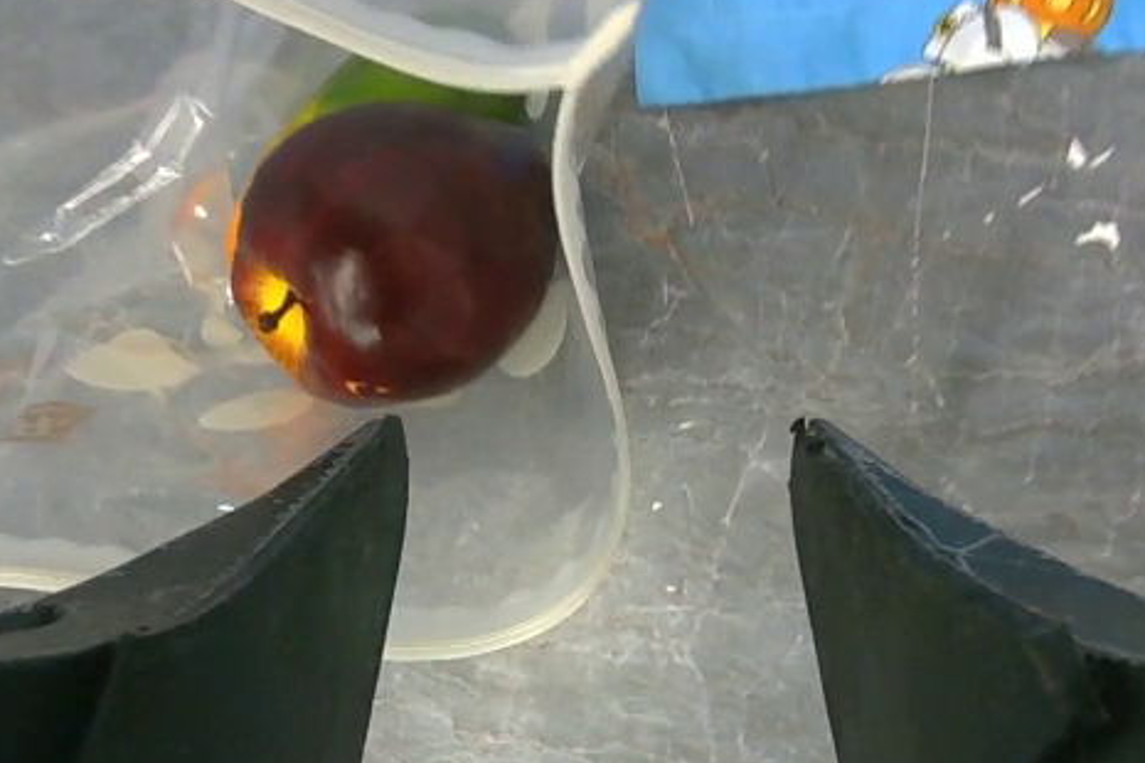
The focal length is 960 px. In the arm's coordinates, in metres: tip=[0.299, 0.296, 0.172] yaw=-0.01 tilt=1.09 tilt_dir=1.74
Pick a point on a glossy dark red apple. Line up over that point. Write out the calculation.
Glossy dark red apple: pixel (392, 232)
Going straight down, the gripper lands at: (763, 459)
Offset right in the picture ≈ -0.064 m
Offset up in the picture ≈ 0.048 m
Picture right, in the arm's axes = (cos(yaw), sin(yaw)) = (cos(-0.01), sin(-0.01)) = (1.000, -0.010)
Picture up, in the arm's axes = (-sin(yaw), cos(yaw)) = (0.010, 1.000)
Move = offset right × picture right + offset up × picture up = -0.064 × (1.000, -0.010) + 0.048 × (0.010, 1.000) = (-0.064, 0.049) m
Target = tip + move = (0.299, 0.296) + (-0.064, 0.049) = (0.235, 0.345) m
Distance to move = √((-0.064)² + 0.049²) = 0.081 m
Lined up already (within 0.02 m)? 0.081 ≥ 0.02, so no
